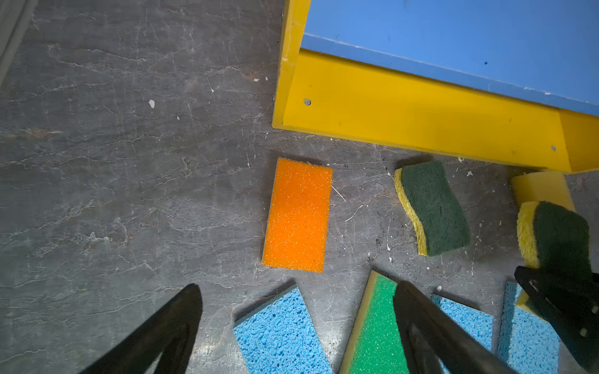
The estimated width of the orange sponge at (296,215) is 6.9 centimeters.
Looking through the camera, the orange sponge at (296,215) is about 23.9 centimeters away.
